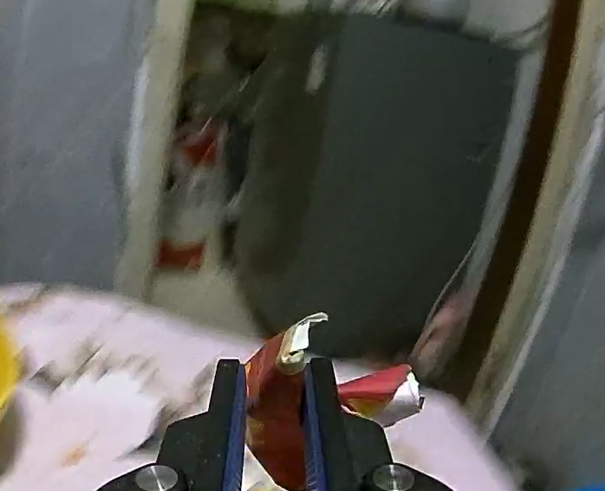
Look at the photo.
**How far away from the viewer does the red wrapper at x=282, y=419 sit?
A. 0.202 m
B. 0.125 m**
B

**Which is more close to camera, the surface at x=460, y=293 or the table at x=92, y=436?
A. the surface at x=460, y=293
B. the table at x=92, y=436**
B

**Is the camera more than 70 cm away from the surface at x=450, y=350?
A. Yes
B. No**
A

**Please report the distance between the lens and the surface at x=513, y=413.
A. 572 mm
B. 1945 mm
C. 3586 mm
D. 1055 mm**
D

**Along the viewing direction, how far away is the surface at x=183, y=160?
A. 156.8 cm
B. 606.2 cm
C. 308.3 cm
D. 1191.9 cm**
A

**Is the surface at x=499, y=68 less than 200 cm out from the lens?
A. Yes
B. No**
A

